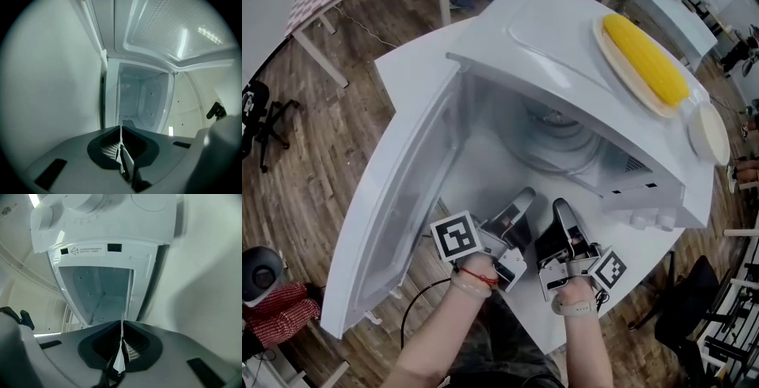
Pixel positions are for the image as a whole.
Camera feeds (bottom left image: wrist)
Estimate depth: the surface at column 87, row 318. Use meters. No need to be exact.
Around 0.28 meters.
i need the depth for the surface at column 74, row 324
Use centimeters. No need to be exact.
Approximately 257 centimeters.
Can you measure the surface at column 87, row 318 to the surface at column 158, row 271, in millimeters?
323 millimeters or so.
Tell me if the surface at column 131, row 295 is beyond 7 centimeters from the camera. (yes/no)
Yes.
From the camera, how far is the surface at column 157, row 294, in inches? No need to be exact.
The camera is 5 inches from the surface at column 157, row 294.
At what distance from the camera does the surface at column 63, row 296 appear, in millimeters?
It's about 174 millimeters away.
